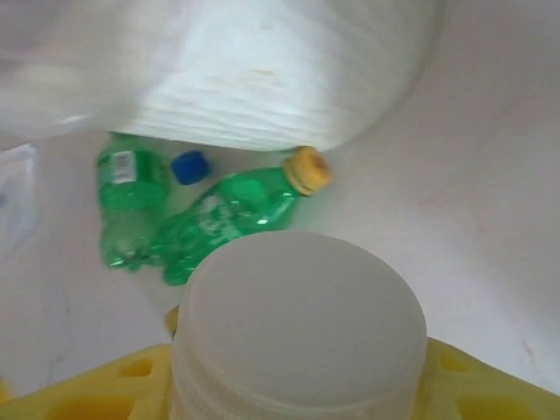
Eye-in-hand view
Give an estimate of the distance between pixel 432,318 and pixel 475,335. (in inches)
Around 1.1 in, point to point.
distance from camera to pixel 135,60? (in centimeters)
Depth: 16.4 cm.
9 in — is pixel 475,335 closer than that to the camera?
no
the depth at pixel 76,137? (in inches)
Pixel 76,137 sits about 22.8 in away.
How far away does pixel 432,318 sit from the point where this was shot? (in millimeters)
Maybe 323 mm.
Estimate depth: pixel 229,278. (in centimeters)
Pixel 229,278 sits about 8.1 cm away.
